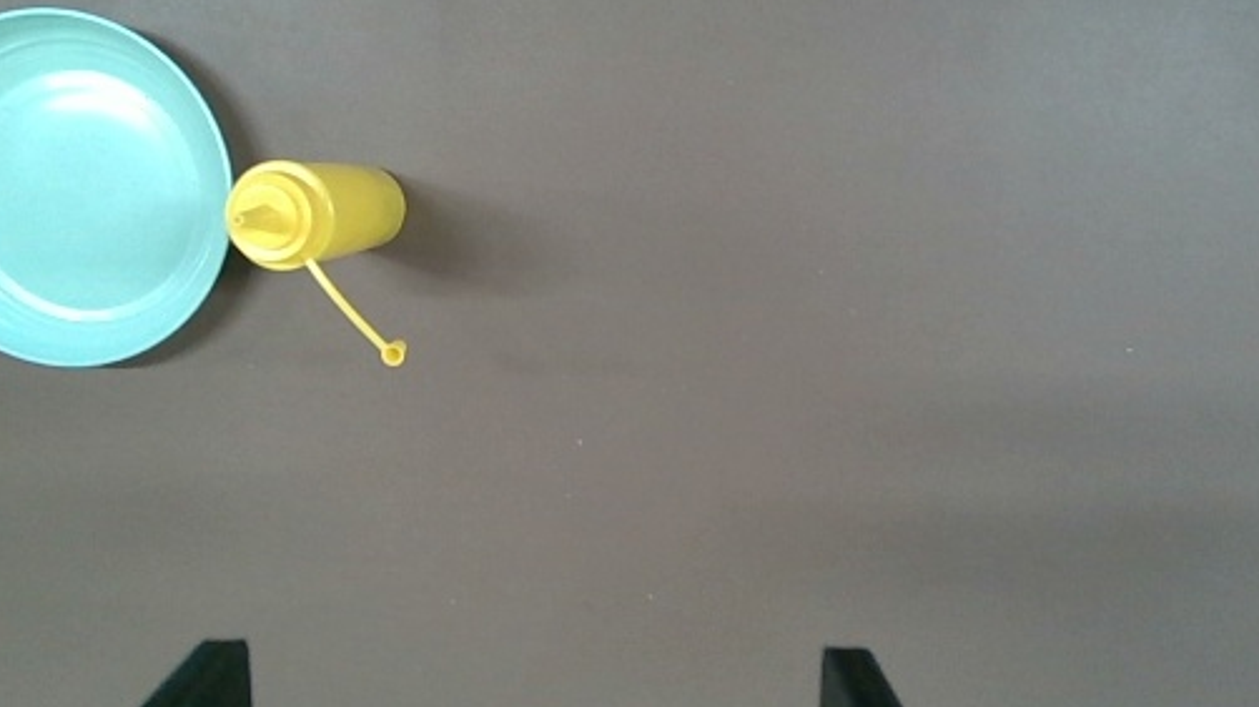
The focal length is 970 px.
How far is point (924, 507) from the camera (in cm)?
57.4
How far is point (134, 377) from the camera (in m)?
0.579
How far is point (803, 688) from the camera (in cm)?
59.5
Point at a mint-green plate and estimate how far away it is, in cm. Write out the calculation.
Position in the image: (58, 184)
Edges: (56, 11), (56, 364)
Size in the image = 364 − 11 = 353 px
True size ≈ 19.8 cm
Distance = focal length × true size ÷ size in the image = 970 × 19.8 ÷ 353 = 54.4 cm
